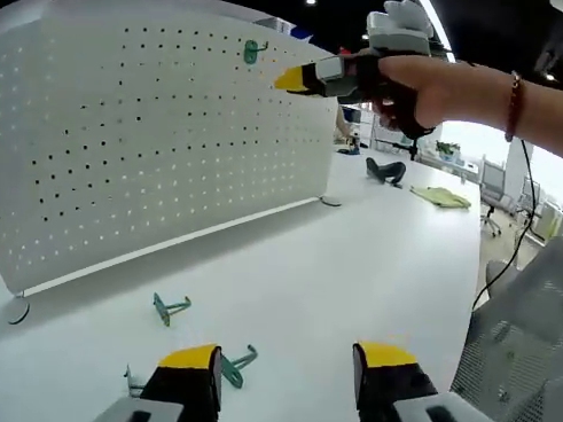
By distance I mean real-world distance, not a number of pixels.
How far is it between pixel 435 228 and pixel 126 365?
66.2 centimetres

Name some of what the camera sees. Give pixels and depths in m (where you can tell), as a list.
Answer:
- yellow-green cloth (442, 195): 0.812 m
- pegboard (117, 135): 0.254 m
- mesh chair (530, 353)
- white table (323, 284): 0.313 m

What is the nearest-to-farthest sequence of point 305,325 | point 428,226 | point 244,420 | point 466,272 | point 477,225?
point 244,420, point 305,325, point 466,272, point 428,226, point 477,225

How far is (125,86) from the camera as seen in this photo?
0.773 ft

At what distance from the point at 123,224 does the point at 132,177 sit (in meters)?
0.070

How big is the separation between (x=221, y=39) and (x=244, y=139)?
180 mm

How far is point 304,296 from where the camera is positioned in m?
0.288

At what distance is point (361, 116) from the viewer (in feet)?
14.220

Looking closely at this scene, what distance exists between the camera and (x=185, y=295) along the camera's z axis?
0.883ft

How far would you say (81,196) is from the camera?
24.0 cm

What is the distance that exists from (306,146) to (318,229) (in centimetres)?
19.2

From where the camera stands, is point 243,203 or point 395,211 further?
point 395,211

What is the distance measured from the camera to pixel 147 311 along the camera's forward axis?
0.233 metres

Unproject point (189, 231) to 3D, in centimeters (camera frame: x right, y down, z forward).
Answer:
(-15.5, 3.2, 38.8)

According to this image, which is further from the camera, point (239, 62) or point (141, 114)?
point (239, 62)

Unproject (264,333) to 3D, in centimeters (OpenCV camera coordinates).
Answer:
(-1.8, 12.7, 23.0)

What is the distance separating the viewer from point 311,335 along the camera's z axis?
23.1 centimetres

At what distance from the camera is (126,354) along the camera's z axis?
17.2cm
